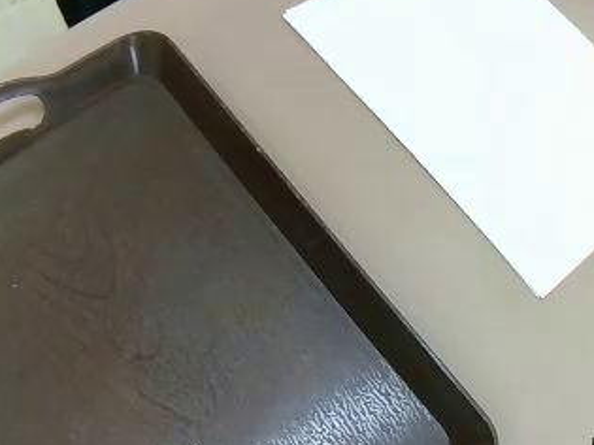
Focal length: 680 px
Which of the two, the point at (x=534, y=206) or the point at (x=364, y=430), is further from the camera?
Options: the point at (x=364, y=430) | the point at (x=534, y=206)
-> the point at (x=534, y=206)
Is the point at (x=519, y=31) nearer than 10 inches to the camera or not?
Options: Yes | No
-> No
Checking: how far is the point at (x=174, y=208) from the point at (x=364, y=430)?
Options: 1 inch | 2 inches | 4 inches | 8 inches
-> 8 inches
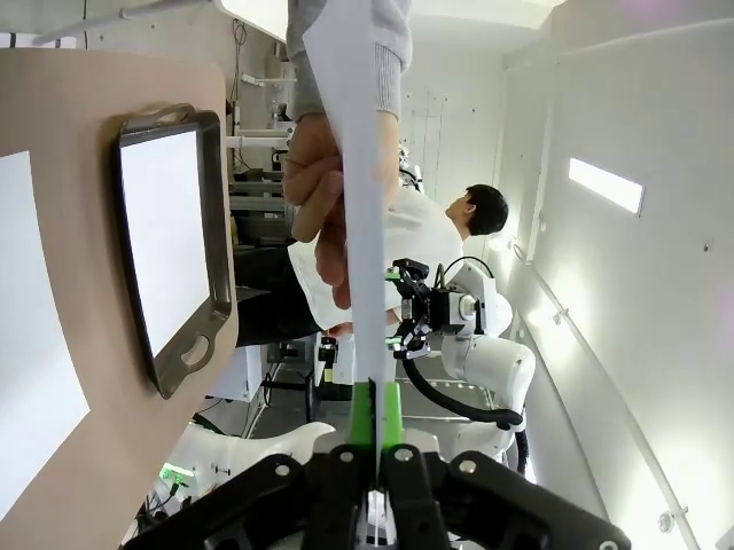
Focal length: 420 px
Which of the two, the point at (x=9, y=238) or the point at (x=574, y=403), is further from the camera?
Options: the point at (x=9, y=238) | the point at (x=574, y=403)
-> the point at (x=574, y=403)
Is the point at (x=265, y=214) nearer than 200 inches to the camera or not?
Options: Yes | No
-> Yes
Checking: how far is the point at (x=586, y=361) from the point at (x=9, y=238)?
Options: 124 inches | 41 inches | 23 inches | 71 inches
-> 124 inches
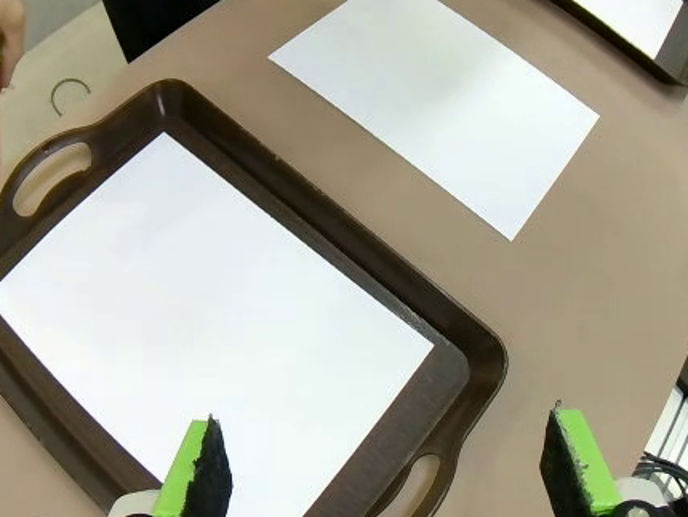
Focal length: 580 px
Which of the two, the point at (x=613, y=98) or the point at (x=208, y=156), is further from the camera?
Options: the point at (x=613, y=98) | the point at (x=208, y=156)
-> the point at (x=613, y=98)
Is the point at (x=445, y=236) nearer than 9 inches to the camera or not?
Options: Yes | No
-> No
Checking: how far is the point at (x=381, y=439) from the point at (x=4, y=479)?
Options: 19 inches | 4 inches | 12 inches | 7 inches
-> 12 inches
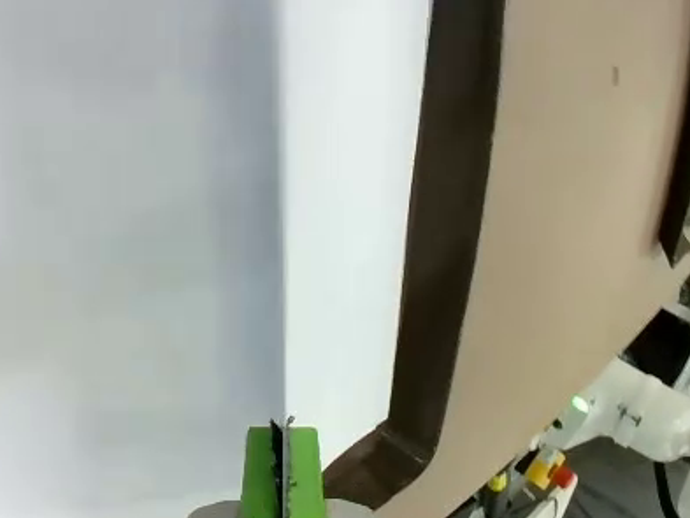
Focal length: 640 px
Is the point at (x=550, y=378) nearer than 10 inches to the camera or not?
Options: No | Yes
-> No
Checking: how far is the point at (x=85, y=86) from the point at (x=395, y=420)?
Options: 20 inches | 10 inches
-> 10 inches
